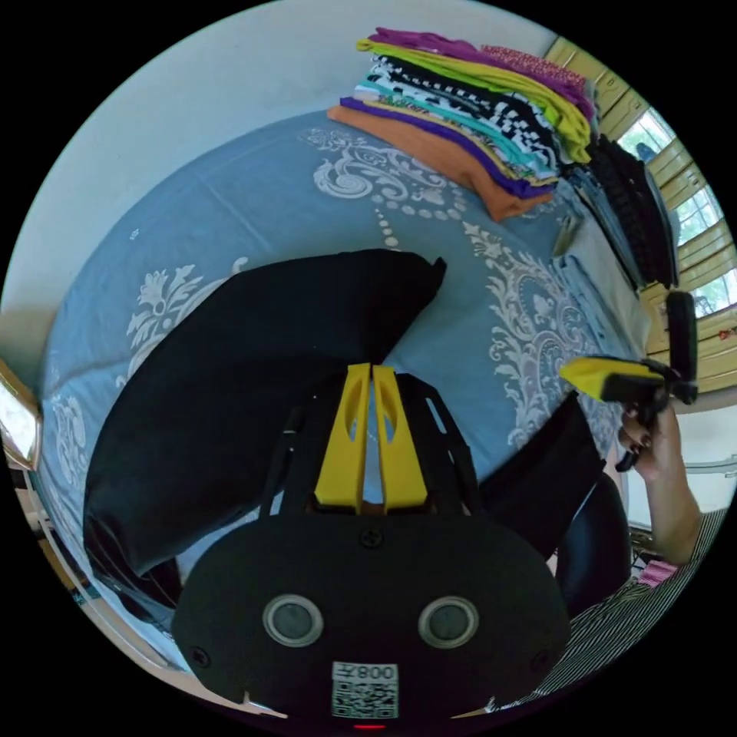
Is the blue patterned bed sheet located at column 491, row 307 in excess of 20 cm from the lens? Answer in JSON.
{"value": true}
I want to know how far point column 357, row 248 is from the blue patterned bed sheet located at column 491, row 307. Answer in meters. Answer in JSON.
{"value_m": 0.274}
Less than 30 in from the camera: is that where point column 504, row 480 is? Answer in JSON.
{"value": true}
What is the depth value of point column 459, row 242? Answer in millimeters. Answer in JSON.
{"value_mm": 377}
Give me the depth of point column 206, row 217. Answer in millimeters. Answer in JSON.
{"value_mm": 303}
